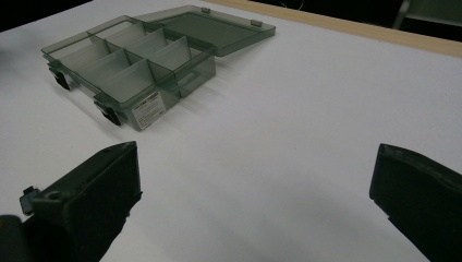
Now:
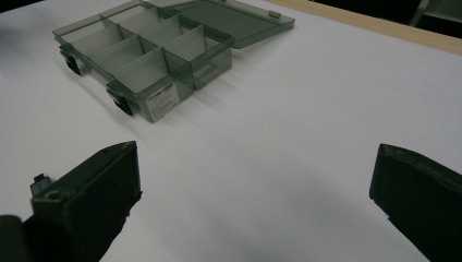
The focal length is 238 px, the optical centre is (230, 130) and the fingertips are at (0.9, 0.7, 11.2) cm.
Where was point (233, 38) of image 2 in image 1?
[215, 47]
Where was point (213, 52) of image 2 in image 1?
[196, 61]
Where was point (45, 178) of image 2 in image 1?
[34, 190]
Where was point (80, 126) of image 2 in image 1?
[69, 138]
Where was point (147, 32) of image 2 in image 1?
[133, 45]
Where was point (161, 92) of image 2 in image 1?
[147, 101]
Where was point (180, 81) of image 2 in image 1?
[165, 89]
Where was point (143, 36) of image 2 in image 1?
[128, 49]
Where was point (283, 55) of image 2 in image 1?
[266, 60]
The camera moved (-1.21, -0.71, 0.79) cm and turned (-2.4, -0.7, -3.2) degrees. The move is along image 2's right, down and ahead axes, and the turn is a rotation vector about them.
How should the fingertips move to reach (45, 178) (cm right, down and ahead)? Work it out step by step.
Match in image 1: (34, 190)
Lens distortion: small
Without the rotation = (34, 190) rotated by (2.4, 0.7, 3.2) degrees = (38, 168)
Shift in y = 168 - 178 = -10 px
Pixels from centre = 168 - 130 = 38 px
Depth = (focal length * move down - pixels from centre * move ahead) / shift = (238 * (-0.71) - 38 * 0.79) / (-10) = (-168.98 - 30.02) / (-10) = -199 / (-10) = 19.9 cm
Right of the camera: about -15.7 cm
Down from the camera: about 4.0 cm
From the fingertips = (right, down, depth) - fingertips = (-15.7, 4.0, 19.9) - (0.9, 0.7, 11.2) = (-16.6, 3.3, 8.7) cm
Would the fingertips close on that exact spot? no
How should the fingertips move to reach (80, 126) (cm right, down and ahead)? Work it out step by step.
Match in image 1: (69, 138)
Lens distortion: small
Without the rotation = (69, 138) rotated by (2.4, 0.7, 3.2) degrees = (73, 119)
Shift in x = 73 - 80 = -7 px, too small to triangulate
Depth by eye: about 24.9 cm
Right of the camera: about -15.9 cm
Down from the camera: about -0.5 cm
From the fingertips = (right, down, depth) - fingertips = (-15.9, -0.5, 24.9) - (0.9, 0.7, 11.2) = (-16.8, -1.2, 13.7) cm
Would the fingertips close on that exact spot? no
